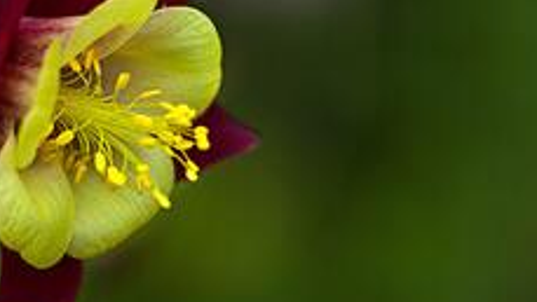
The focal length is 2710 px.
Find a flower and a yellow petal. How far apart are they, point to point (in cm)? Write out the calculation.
Flower: at (62, 90), depth ≈ 37.6 cm
Yellow petal: at (31, 207), depth ≈ 35.3 cm
Offset across the image ≈ 1.6 cm
Depth offset = 37.6 - 35.3 = 2.3 cm
Total distance = sqrt(offset across the image^2 + depth offset^2) = sqrt(1.6^2 + 2.3^2) = 2.8 cm
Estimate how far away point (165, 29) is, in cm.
36.9
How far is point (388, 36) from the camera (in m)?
0.52
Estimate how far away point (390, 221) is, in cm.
51.9
